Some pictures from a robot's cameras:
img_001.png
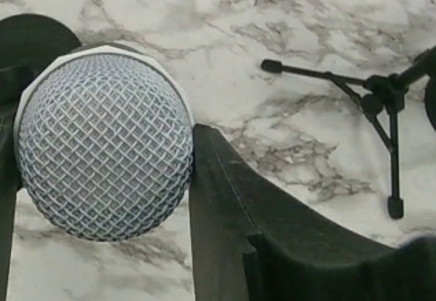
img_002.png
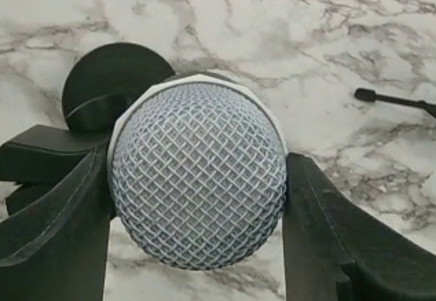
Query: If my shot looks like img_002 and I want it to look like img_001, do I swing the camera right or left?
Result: Right
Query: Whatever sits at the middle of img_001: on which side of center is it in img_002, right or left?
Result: Right
